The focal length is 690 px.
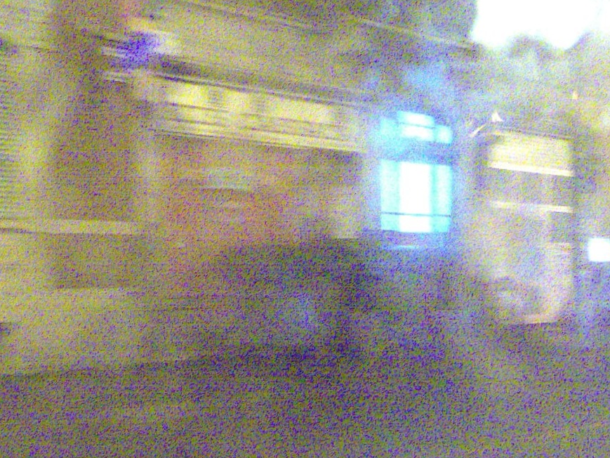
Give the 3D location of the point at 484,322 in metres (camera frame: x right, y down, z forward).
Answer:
(2.93, 1.52, 12.47)

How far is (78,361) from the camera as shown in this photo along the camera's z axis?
756cm

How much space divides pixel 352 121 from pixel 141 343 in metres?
4.67

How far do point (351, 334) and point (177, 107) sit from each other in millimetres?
3898

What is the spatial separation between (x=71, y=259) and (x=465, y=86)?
759 centimetres

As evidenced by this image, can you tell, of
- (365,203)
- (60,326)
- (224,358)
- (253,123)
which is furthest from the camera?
(365,203)

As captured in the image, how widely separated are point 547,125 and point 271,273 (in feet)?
30.8

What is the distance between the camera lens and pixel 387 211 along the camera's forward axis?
11.4 meters

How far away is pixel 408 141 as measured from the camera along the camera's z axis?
1181 centimetres

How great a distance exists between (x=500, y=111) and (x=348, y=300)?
6033 mm

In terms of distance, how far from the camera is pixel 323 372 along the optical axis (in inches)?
330

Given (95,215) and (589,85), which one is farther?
(589,85)

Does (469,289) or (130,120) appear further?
(469,289)

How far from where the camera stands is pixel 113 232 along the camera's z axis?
26.3 feet

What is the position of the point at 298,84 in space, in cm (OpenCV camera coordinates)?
(-12, -196, 1001)

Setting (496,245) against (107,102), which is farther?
(496,245)

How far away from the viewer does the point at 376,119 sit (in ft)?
36.2

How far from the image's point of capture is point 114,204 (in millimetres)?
8077

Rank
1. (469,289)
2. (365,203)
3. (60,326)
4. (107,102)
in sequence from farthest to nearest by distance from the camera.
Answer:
1. (469,289)
2. (365,203)
3. (107,102)
4. (60,326)

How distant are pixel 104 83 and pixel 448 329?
707 centimetres

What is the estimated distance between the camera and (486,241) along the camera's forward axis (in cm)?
1279

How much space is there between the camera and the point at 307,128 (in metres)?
10.1

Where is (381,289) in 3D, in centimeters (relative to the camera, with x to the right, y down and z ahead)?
(97, 78, 948)
